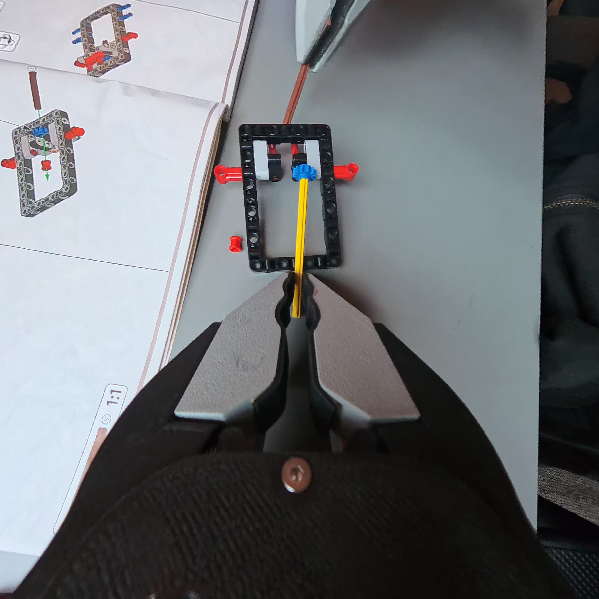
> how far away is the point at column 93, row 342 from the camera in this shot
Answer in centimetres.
13.6 cm.
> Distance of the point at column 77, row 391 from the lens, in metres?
Close to 0.130 m.
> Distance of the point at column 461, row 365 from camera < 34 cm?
yes
